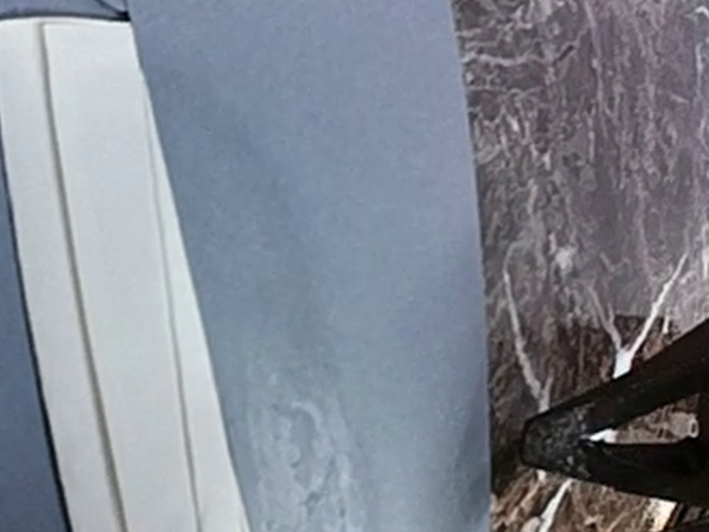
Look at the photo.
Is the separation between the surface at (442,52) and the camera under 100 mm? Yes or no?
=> No.
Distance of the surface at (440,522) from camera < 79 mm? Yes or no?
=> No.
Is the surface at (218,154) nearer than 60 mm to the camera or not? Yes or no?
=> No.
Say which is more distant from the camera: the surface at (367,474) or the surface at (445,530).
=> The surface at (445,530).
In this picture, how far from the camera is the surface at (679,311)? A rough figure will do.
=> 328 mm.
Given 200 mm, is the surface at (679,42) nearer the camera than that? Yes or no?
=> No.
